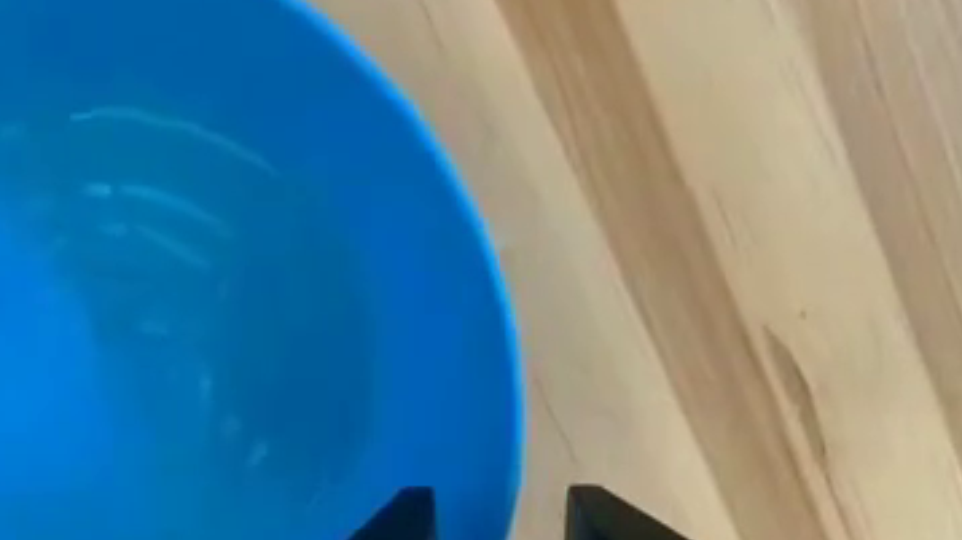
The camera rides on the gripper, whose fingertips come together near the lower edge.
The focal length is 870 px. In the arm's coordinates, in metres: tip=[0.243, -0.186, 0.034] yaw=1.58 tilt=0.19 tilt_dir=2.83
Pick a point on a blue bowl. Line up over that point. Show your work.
Blue bowl: at (33, 310)
Going straight down, the gripper lands at: (475, 425)
Offset right in the picture ≈ -0.073 m
Offset up in the picture ≈ 0.023 m
Picture right, in the arm's axes = (cos(yaw), sin(yaw)) = (cos(1.58), sin(1.58)) = (-0.009, 1.000)
Picture up, in the arm's axes = (-sin(yaw), cos(yaw)) = (-1.000, -0.009)
Move = offset right × picture right + offset up × picture up = -0.073 × (-0.009, 1.000) + 0.023 × (-1.000, -0.009) = (-0.022, -0.073) m
Target = tip + move = (0.243, -0.186) + (-0.022, -0.073) = (0.221, -0.259) m
Length of the move = √((-0.022)² + (-0.073)²) = 0.076 m
Lined up before the move (within 0.02 m)? 0.076 ≥ 0.02, so no
